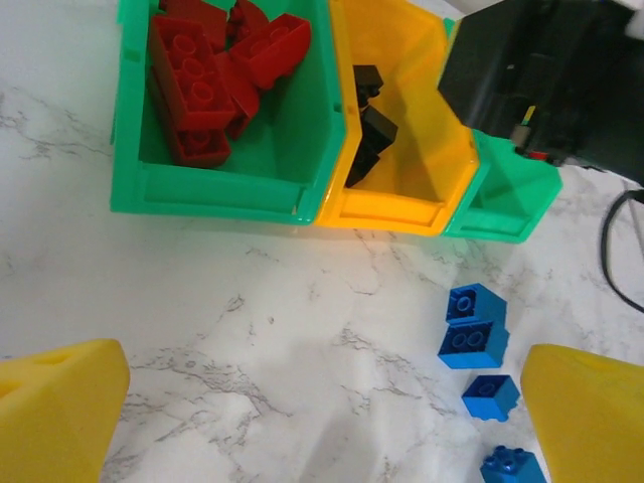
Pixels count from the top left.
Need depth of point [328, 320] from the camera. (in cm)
Point [328, 320] sits about 28.2cm away.
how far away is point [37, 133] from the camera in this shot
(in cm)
Estimated at 21.9cm.
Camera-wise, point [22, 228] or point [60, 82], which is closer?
That's point [22, 228].
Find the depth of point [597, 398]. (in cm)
7.1cm or so.
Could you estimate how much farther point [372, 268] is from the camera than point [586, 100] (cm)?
Close to 15.0cm.
